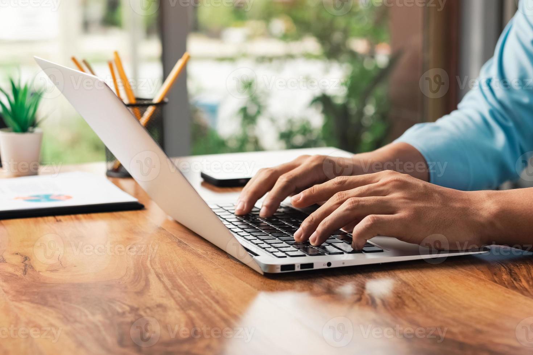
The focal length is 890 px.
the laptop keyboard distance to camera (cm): 79.1
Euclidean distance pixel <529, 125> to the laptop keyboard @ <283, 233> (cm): 41.5
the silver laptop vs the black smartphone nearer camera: silver laptop
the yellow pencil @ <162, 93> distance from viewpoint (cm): 112.1
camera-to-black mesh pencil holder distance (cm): 112.4
